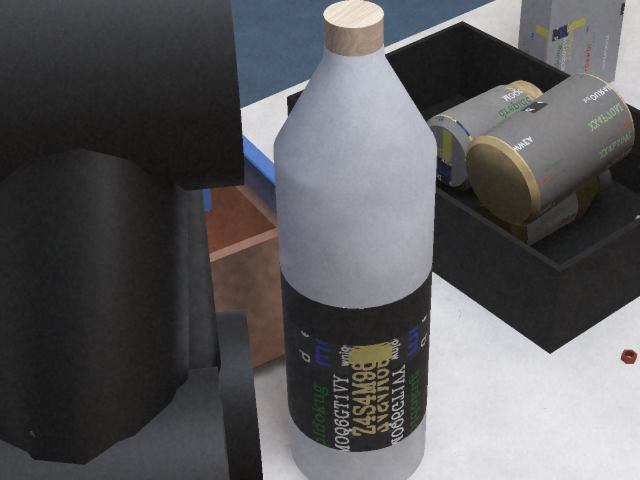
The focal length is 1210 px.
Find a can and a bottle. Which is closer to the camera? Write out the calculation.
Can: at (549, 148), depth ≈ 85.7 cm
Bottle: at (356, 258), depth ≈ 64.4 cm
Depths: 64.4 < 85.7
Closer: bottle
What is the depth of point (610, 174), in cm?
97.2
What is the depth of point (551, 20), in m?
1.055
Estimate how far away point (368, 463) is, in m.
0.743
